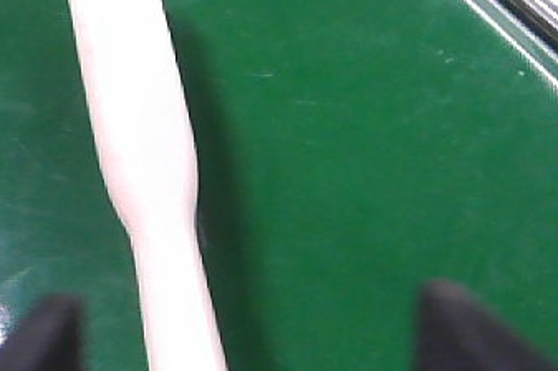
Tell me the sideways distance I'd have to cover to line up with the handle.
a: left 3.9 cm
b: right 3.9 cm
a
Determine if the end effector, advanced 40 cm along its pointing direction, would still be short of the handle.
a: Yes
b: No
b
